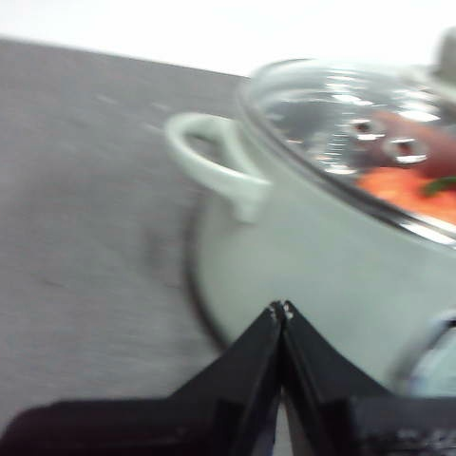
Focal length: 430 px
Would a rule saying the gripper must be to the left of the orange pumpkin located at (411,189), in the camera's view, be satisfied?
Yes.
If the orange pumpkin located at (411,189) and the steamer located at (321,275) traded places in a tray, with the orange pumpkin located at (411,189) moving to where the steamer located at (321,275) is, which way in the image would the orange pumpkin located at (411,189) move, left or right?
Left.
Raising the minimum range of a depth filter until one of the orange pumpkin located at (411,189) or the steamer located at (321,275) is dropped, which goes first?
The steamer.
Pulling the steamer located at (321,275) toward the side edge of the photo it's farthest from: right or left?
Left.
